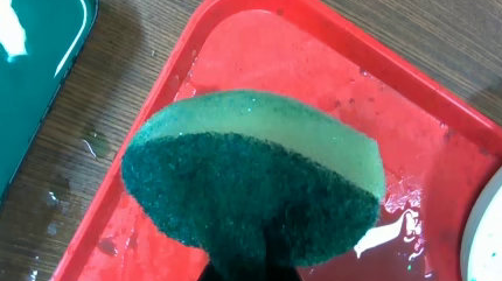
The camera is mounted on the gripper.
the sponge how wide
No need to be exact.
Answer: 53 millimetres
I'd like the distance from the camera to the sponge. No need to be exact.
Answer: 74 millimetres
